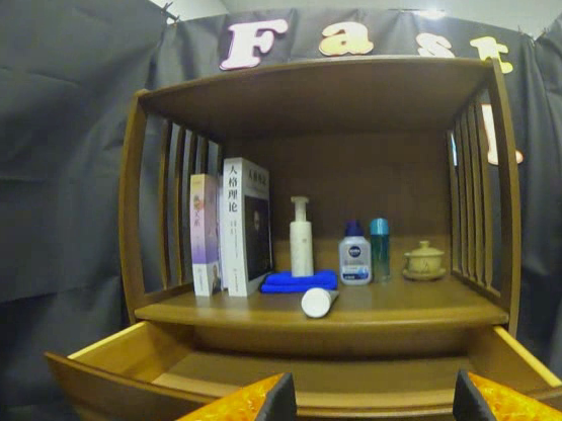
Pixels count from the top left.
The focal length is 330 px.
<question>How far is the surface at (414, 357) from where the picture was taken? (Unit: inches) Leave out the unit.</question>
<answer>17.8</answer>
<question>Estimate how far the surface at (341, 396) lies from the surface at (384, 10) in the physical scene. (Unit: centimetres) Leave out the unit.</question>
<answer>178.2</answer>
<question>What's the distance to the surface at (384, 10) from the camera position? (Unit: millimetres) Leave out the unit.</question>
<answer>1334</answer>
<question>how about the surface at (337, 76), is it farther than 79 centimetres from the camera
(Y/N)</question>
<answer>N</answer>
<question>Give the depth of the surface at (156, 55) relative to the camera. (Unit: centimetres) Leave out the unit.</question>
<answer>123.1</answer>
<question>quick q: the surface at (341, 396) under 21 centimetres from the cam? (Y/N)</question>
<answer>N</answer>
